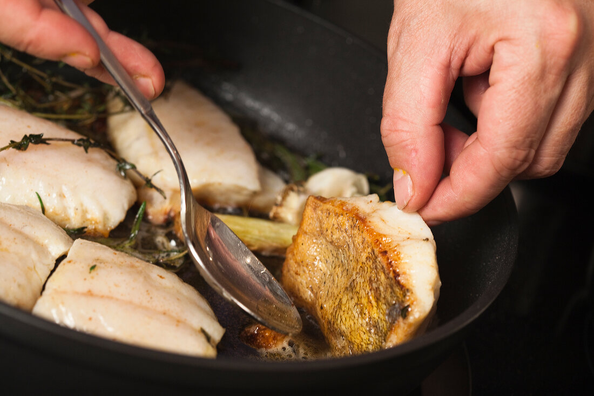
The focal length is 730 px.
Relative to the camera, the fried fish fillet at (129, 301) sits at a depth of twenty-nine centimetres.
In real life, the fried fish fillet at (129, 301) is about seven centimetres long.
